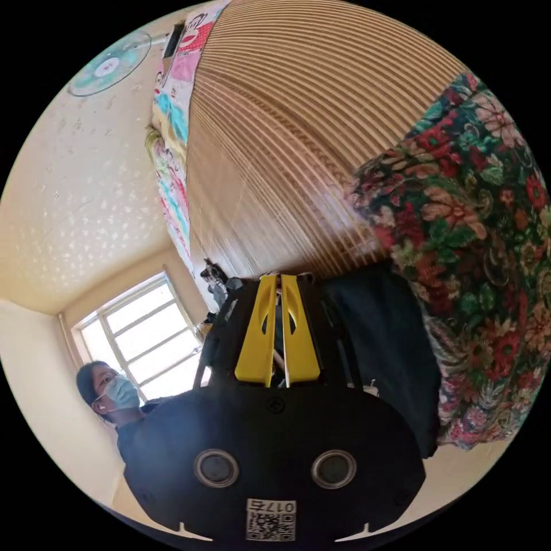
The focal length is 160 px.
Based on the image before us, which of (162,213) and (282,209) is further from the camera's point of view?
(162,213)

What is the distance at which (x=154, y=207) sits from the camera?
3.807ft

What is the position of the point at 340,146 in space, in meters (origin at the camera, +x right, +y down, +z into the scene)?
(0.054, -0.113, 0.100)

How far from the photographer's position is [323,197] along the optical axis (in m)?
0.14

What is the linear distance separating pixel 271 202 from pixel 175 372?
8.288 ft

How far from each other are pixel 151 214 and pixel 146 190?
333mm

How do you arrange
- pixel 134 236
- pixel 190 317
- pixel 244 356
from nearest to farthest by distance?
pixel 244 356
pixel 134 236
pixel 190 317

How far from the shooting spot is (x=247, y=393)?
0.05 metres

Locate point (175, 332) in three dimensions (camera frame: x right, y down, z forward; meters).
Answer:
(-1.394, 0.718, 1.916)

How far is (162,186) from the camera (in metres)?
0.87

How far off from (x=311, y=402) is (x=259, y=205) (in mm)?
240

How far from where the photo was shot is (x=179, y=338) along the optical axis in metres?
1.91

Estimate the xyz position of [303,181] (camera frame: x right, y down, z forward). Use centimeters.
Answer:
(2.9, -10.4, 14.9)

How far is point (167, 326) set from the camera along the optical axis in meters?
1.88

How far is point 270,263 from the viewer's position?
11.27 inches

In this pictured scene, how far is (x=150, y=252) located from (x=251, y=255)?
2.12 m

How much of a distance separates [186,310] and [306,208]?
85.29 inches

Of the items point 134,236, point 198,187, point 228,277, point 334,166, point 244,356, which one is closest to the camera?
point 244,356

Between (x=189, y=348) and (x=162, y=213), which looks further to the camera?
(x=189, y=348)

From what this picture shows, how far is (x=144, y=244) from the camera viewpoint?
150.8cm

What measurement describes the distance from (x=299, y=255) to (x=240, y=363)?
0.18 meters

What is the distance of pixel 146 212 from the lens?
1137 mm

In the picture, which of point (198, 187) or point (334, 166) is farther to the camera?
point (198, 187)
